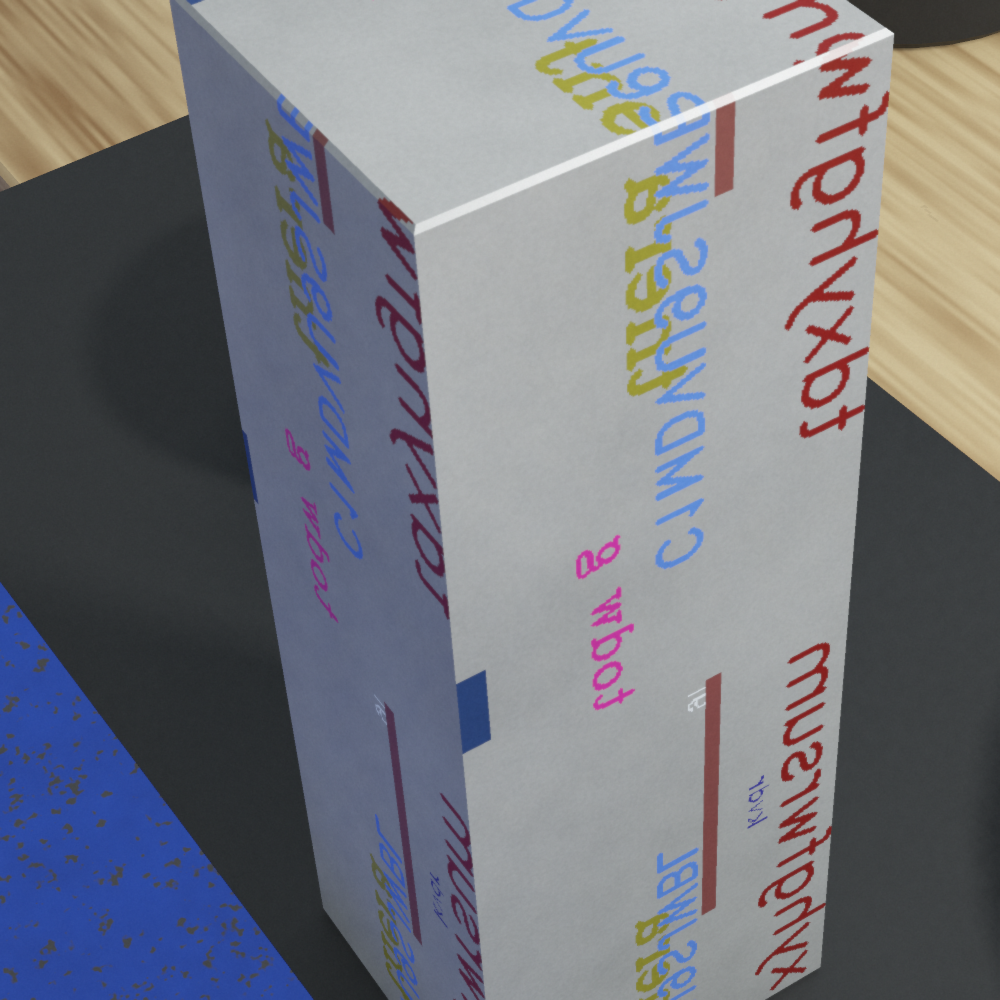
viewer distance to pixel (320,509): 364 mm
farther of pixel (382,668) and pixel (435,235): pixel (382,668)
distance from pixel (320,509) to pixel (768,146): 96 mm
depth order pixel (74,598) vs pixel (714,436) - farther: pixel (74,598)
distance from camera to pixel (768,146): 310 mm
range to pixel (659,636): 362 mm
